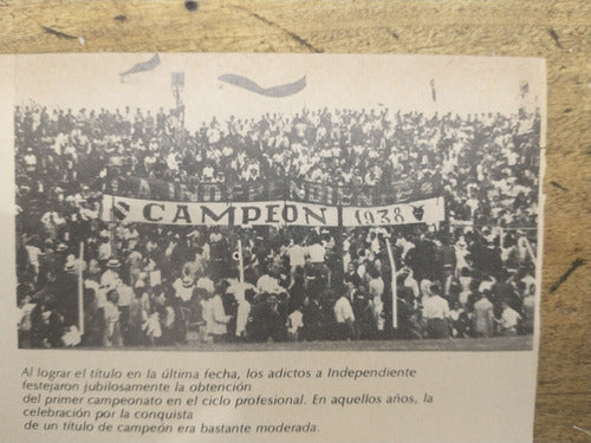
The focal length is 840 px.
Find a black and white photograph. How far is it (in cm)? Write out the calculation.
Location: (277, 200)
Edges: (17, 200), (541, 200)
Size in the image = 541 - 17 = 524 px
Actual size: about 12.5 cm
Depth = focal length * actual size / size in the image = 840 * 12.5 / 524 = 20.0 cm
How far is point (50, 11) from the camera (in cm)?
19.9
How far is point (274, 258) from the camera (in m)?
0.200
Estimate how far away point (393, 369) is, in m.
0.201
